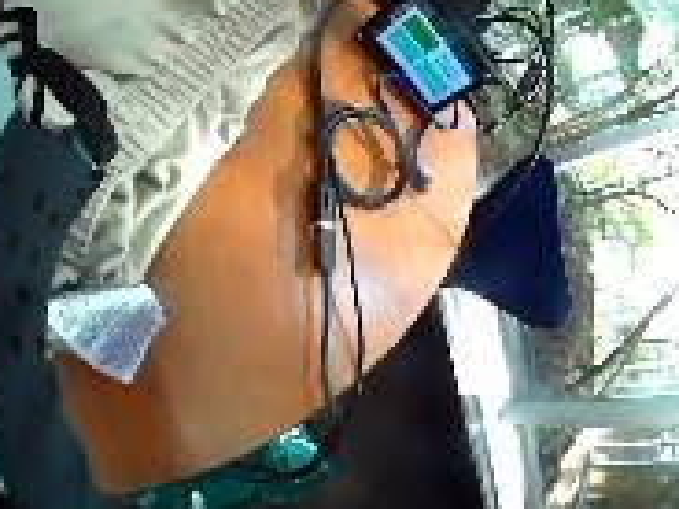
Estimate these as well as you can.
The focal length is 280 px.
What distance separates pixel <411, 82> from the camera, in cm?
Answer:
Roughly 25.7 centimetres from the viewpoint.
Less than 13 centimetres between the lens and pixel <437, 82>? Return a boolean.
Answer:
False
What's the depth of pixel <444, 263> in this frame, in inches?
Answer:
About 10.4 inches from the camera.
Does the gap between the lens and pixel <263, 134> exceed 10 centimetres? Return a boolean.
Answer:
True
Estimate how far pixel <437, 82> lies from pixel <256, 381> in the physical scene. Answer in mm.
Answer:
About 293 millimetres, straight-line.
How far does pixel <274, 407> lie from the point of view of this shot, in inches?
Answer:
Close to 6.0 inches.
